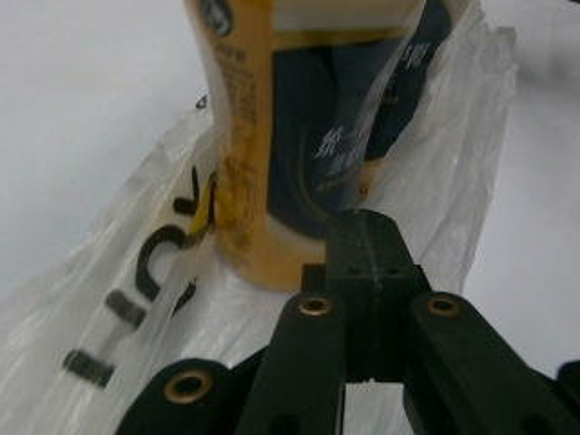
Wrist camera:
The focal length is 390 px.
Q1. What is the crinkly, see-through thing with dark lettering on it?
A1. It is a clear plastic bag.

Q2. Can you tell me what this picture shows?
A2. A black gripper reaches towards yellow-orange bottles with dark blue labels, which are with a clear plastic bag on a white surface.

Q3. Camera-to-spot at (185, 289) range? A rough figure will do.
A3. 0.17 m

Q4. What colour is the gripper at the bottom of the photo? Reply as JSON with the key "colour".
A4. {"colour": "black"}

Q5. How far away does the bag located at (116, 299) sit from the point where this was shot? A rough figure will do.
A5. 0.16 m

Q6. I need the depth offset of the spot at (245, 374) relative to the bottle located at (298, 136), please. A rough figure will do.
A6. -0.04 m

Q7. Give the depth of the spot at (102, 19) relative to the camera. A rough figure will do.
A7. 0.30 m

